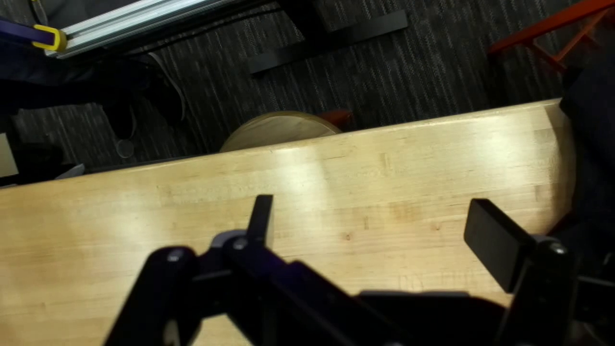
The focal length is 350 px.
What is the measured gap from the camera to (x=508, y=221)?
13.4 centimetres

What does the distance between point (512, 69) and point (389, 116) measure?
0.413m

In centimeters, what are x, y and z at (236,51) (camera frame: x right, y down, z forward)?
(-26.2, -44.8, 129.5)

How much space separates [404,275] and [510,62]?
1.055 metres

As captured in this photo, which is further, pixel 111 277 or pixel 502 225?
pixel 111 277

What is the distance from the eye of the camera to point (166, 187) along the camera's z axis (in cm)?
41.5

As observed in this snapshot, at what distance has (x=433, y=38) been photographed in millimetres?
1179

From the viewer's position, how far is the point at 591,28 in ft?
3.261

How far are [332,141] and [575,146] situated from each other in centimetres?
22.1

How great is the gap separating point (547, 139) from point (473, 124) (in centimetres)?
6.6

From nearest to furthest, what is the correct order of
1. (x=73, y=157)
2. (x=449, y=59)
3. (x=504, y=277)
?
1. (x=504, y=277)
2. (x=449, y=59)
3. (x=73, y=157)

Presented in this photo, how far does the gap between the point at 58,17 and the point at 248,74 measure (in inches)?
33.82

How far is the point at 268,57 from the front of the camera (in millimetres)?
1259

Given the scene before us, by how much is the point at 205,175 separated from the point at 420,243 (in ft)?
0.813

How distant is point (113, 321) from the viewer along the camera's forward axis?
454 millimetres

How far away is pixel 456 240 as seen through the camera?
359 millimetres

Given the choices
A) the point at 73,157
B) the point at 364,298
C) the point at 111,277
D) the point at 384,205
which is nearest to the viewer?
the point at 364,298

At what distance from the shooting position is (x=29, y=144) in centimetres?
150.1

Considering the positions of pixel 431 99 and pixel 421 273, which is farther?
pixel 431 99

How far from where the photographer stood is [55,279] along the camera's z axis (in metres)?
0.464

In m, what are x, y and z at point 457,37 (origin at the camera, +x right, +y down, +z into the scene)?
(0.494, -0.448, 1.165)

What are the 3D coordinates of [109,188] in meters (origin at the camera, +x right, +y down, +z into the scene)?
(-0.243, 0.019, 0.432)

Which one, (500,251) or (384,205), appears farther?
(384,205)
